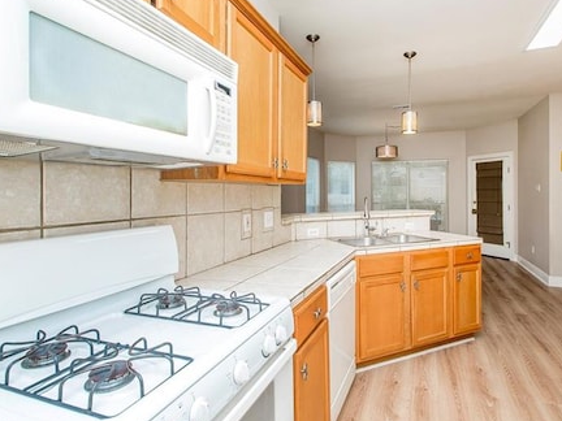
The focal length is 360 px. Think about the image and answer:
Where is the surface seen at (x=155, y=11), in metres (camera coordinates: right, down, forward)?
(-0.30, -0.49, 0.88)

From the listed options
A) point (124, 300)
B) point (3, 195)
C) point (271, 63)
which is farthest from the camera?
point (271, 63)

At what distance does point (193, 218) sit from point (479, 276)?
2.43m

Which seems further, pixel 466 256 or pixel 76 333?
pixel 466 256

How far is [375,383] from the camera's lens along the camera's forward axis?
234 cm

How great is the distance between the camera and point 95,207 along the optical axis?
3.90 ft

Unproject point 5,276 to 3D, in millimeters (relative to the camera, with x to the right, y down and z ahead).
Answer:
(-622, 147, 864)

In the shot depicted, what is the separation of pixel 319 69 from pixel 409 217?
176cm

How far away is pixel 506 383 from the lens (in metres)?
2.27

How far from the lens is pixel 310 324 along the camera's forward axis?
1.47 metres

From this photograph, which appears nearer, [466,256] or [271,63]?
[271,63]

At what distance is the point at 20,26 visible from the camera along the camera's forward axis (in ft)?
2.01

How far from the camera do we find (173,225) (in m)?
1.54

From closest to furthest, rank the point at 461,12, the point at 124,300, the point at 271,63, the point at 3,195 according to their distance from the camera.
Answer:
1. the point at 3,195
2. the point at 124,300
3. the point at 271,63
4. the point at 461,12

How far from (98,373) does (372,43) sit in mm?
3092

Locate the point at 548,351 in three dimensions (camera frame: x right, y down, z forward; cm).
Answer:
(203, 107, 269)

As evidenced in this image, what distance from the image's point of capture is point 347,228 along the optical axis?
3121 mm

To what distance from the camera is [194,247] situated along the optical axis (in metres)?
1.67

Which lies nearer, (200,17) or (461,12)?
(200,17)

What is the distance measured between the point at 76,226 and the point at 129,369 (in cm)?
57

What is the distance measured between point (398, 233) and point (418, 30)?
1709 millimetres

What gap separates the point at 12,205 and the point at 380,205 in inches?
292

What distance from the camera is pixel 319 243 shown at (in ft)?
8.85
